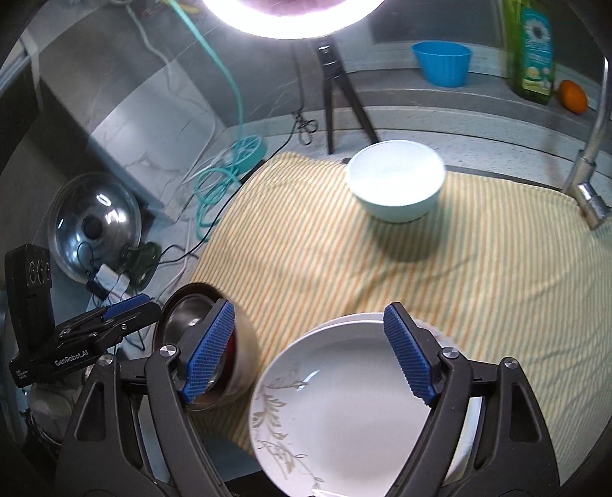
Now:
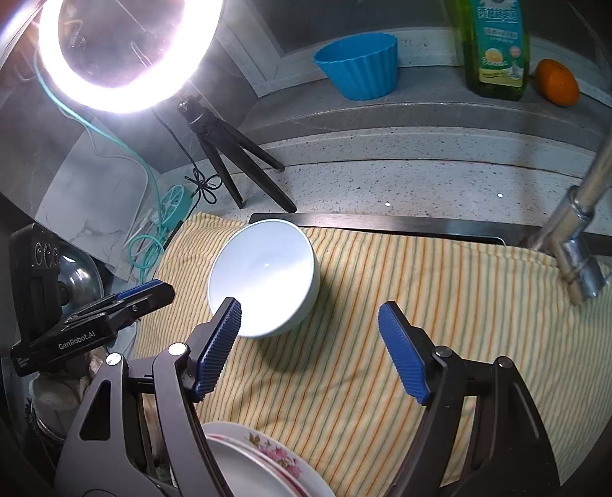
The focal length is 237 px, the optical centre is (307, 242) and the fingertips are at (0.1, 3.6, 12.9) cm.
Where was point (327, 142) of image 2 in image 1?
[414, 112]
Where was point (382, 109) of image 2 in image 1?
[457, 94]
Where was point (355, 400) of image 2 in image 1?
[471, 278]
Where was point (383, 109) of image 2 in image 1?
[458, 95]
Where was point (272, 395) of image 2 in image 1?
[396, 284]
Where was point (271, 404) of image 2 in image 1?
[394, 294]
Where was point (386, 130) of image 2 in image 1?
[458, 111]
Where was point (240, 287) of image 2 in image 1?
[373, 184]
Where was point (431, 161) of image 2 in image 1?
[486, 140]
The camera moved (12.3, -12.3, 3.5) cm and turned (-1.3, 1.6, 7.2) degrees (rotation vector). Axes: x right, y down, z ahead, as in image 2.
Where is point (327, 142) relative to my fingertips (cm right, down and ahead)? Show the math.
In image 1: (414, 112)
Lens distortion: too large to triangulate
Estimated depth ~ 31.1 cm
Right of the camera ~ 2.9 cm
Down from the camera ~ -14.1 cm
From the fingertips = (right, down, depth) - fingertips = (2.9, -14.1, 31.1) - (0.1, 3.6, 12.9) = (2.8, -17.7, 18.2) cm
If I closed now, would that point be between the fingertips? no
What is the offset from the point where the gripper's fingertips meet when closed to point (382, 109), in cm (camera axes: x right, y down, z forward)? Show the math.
In image 1: (457, 94)
Lens distortion: too large to triangulate
Estimated depth ~ 24.8 cm
Right of the camera ~ 9.3 cm
Down from the camera ~ -16.4 cm
From the fingertips = (right, down, depth) - fingertips = (9.3, -16.4, 24.8) - (0.1, 3.6, 12.9) = (9.2, -20.0, 11.9) cm
If I closed now, would that point be between the fingertips? no
